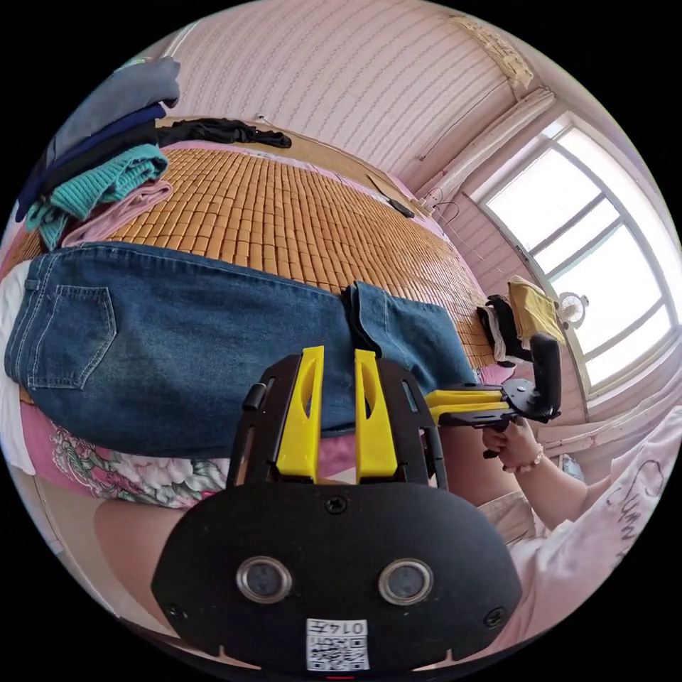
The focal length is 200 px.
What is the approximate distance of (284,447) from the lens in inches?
2.62

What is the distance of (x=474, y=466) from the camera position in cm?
32.1

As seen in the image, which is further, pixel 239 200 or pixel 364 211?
pixel 364 211

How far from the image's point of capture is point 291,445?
2.65 inches

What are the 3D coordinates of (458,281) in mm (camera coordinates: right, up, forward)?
(548, 316, 839)

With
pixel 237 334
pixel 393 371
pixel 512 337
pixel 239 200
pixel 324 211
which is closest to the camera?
pixel 393 371

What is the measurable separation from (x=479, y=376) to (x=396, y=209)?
894mm

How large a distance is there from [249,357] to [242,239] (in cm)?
23.9

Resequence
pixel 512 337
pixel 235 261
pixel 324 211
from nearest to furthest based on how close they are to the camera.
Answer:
pixel 235 261 → pixel 324 211 → pixel 512 337

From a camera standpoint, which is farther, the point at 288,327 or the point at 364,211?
the point at 364,211

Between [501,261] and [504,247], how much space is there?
0.443 feet

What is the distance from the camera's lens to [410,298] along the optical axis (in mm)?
498

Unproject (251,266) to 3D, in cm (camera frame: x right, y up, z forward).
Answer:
(-15.1, 13.3, 29.0)

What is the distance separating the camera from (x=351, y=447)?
265mm

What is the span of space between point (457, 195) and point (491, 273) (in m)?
0.94

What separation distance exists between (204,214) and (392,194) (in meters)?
1.19

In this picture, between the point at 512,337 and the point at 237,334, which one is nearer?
the point at 237,334

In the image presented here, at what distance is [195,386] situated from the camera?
0.16 metres

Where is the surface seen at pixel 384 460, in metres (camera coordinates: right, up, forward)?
(0.014, -0.040, 0.063)

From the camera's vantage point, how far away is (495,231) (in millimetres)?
1324

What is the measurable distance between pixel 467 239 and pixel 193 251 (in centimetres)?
211.0

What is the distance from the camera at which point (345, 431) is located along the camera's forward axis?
252 mm

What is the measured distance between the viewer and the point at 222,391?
0.18m
